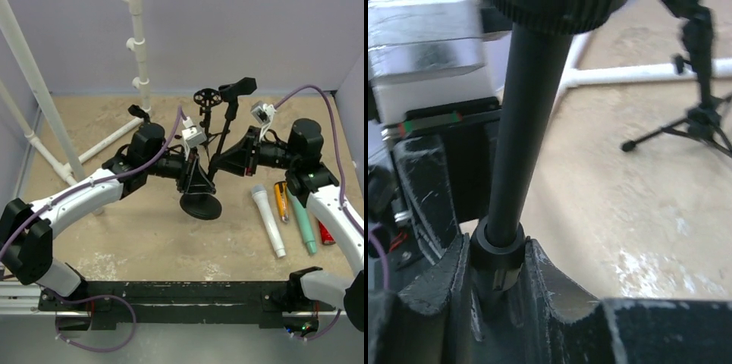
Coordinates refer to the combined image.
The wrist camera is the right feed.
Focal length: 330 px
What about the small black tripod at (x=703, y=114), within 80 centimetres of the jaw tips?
yes
